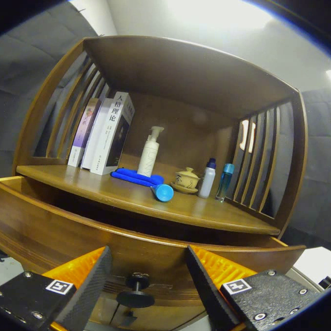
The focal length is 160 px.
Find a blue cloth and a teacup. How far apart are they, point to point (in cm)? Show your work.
Blue cloth: at (136, 177), depth: about 42.4 cm
Teacup: at (186, 180), depth: about 45.6 cm
Offset in the image plane: about 14.2 cm
Depth offset = 45.6 - 42.4 = 3.2 cm
Straight-line distance = sqrt(offset in the image plane^2 + depth offset^2) = sqrt(14.2^2 + 3.2^2) = 14.6 cm
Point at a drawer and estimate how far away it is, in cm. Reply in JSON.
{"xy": [61, 234], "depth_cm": 14.3}
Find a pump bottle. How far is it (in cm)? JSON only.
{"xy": [150, 152], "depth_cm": 46.0}
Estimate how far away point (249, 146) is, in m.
0.45
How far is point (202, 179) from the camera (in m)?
0.47
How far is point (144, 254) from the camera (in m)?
0.14
